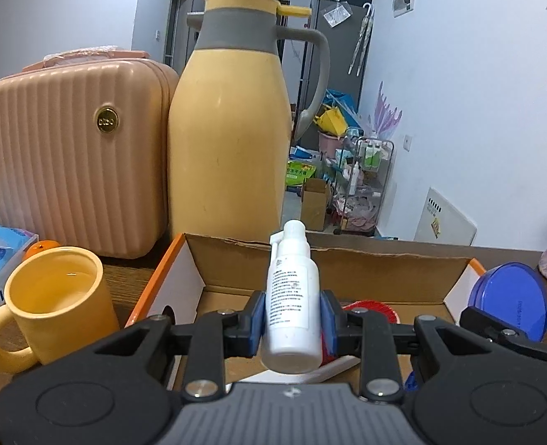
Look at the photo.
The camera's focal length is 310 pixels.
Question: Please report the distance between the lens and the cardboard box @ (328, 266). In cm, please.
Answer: I'd estimate 31.3 centimetres.

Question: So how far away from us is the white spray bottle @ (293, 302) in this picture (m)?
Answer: Roughly 0.131 metres.

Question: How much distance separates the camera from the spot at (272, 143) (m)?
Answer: Depth: 0.313 metres.

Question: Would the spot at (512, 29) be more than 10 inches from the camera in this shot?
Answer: Yep.

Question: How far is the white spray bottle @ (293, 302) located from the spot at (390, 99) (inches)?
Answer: Close to 83.5 inches.

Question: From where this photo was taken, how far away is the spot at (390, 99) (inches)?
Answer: Maybe 74.7 inches.

